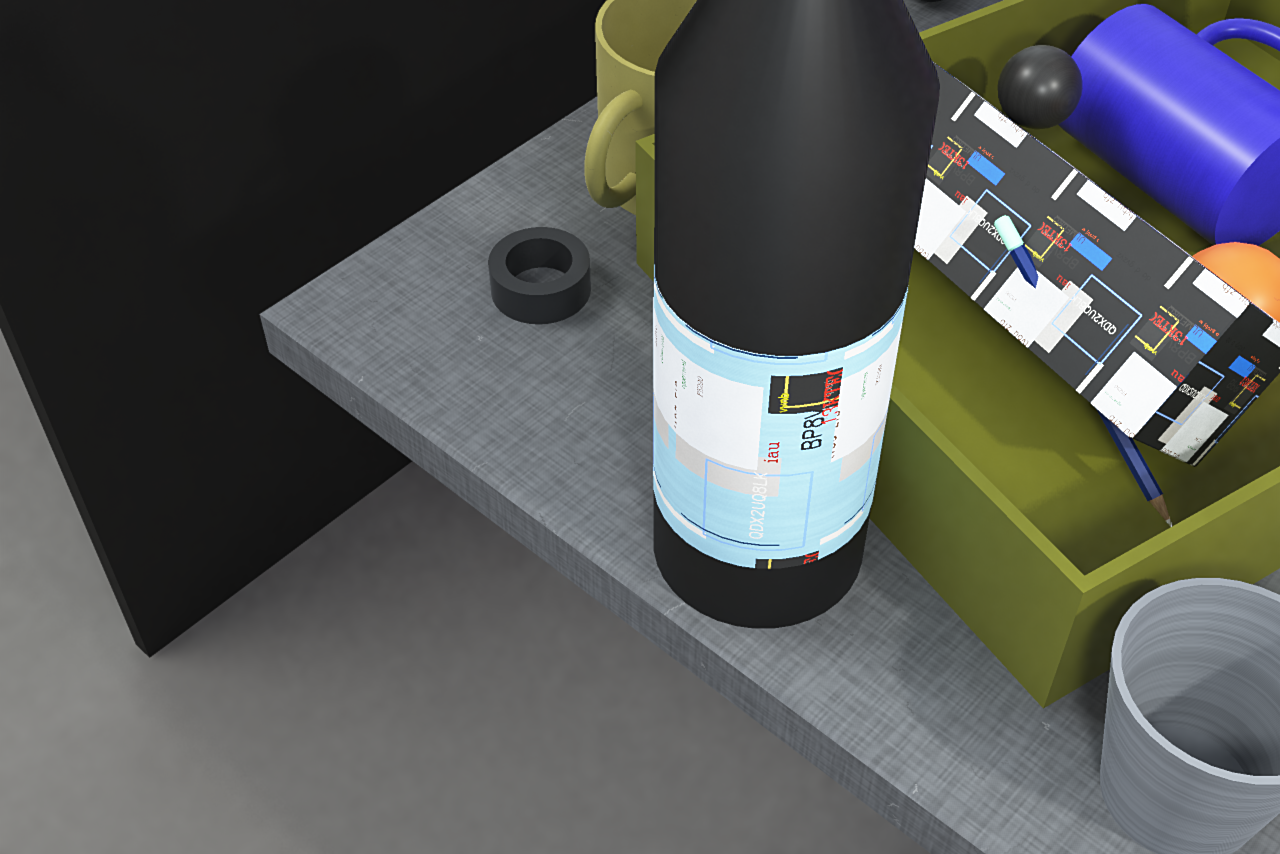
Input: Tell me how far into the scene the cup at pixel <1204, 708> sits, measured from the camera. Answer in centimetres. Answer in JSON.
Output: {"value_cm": 58.1}
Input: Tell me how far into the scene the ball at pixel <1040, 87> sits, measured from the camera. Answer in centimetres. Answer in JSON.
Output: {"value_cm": 73.6}
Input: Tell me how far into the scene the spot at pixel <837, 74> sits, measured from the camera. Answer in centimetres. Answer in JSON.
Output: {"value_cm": 44.6}
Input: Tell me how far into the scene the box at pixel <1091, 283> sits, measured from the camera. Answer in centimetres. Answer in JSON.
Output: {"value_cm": 64.3}
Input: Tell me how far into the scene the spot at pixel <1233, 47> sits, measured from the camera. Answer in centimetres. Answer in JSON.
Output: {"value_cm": 88.9}
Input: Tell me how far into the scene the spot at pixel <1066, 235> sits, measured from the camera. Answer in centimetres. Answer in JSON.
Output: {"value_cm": 65.4}
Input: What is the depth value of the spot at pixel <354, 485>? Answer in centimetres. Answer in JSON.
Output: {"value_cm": 143.4}
